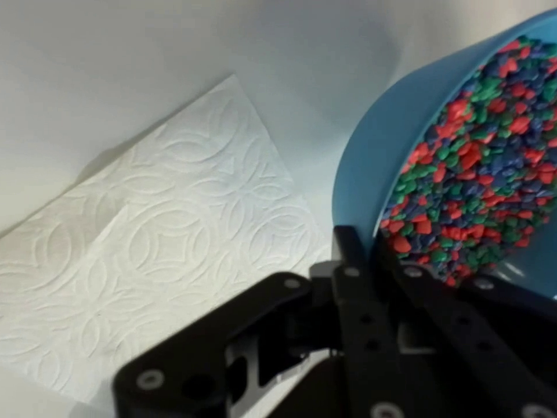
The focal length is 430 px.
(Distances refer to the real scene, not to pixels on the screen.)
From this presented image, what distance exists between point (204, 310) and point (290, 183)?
0.322 feet

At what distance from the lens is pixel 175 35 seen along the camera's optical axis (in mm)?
191

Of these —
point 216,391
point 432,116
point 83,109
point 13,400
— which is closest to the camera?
point 216,391

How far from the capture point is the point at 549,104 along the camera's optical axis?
0.633 ft

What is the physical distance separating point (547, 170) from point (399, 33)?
0.366ft

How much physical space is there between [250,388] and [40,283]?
150mm

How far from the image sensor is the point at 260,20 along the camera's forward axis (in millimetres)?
206

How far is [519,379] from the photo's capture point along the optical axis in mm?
76

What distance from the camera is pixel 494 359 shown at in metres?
0.084

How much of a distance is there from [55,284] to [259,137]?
129mm

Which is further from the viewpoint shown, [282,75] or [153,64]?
[282,75]

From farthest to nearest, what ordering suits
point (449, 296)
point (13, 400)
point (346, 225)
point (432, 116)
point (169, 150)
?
1. point (13, 400)
2. point (169, 150)
3. point (346, 225)
4. point (432, 116)
5. point (449, 296)

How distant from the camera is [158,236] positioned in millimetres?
230

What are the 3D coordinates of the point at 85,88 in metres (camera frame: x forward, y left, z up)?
(0.183, 0.083, 0.052)

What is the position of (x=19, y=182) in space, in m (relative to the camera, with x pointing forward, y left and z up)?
(0.187, 0.114, 0.012)

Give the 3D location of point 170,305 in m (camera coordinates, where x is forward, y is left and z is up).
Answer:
(0.255, 0.065, -0.058)

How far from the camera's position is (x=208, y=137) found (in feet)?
0.722

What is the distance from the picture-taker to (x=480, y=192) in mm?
203

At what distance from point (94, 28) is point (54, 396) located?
0.660ft

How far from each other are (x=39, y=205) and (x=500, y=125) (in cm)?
21.2

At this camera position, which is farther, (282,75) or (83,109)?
(282,75)

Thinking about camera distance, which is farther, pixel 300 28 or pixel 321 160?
pixel 321 160

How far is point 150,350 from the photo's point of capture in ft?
0.305
